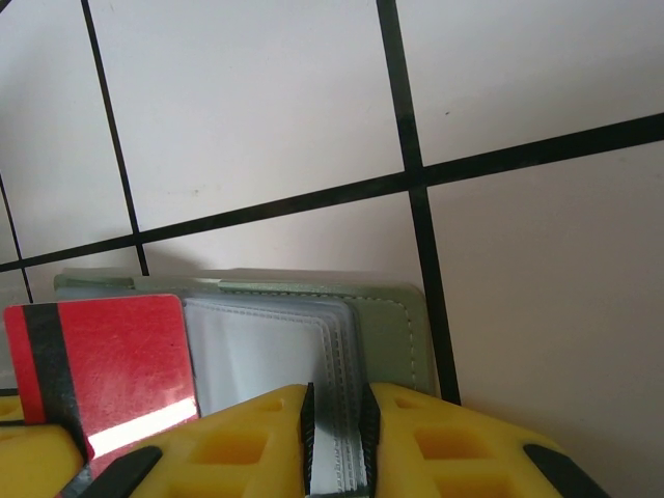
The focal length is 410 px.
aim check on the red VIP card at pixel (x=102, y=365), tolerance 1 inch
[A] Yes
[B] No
B
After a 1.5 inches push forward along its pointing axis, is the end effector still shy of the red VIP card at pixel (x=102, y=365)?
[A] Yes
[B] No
B
